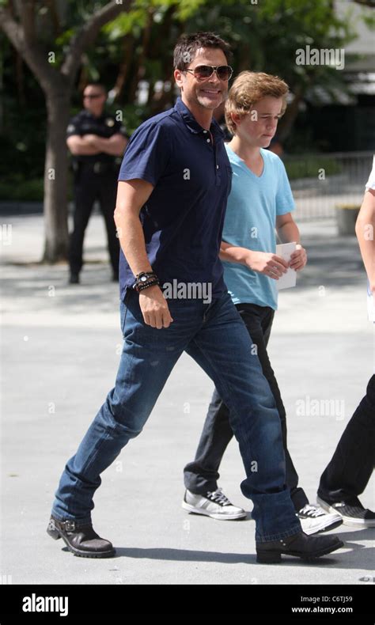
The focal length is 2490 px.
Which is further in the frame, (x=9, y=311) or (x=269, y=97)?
(x=9, y=311)

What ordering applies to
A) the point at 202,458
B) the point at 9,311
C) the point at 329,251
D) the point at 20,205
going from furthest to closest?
the point at 20,205, the point at 329,251, the point at 9,311, the point at 202,458

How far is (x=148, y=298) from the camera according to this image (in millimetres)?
8758

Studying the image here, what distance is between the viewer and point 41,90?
5950cm

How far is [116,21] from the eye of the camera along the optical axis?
3541cm

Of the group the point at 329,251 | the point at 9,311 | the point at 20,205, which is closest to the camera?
the point at 9,311

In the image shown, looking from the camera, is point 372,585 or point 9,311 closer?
point 372,585

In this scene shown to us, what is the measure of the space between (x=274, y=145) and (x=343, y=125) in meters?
53.3

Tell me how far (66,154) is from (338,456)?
18.6m

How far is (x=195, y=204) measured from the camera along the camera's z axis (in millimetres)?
8992

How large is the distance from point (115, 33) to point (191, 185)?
40624 mm

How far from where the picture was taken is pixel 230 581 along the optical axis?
8937 millimetres

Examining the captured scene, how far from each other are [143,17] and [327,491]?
2483 cm

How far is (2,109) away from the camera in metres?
58.6

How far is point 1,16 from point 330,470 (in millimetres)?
18713

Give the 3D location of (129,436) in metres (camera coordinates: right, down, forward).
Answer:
(-0.22, 0.46, 9.25)

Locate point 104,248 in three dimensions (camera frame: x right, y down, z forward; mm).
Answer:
(-1069, -834, 32156)

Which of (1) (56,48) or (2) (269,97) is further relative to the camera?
(1) (56,48)

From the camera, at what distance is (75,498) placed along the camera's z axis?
9.48 meters

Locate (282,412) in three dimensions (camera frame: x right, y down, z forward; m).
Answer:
(0.40, 0.42, 10.41)

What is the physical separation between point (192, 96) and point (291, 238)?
170 centimetres

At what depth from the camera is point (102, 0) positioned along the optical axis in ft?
168

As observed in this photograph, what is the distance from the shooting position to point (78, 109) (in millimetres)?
55531
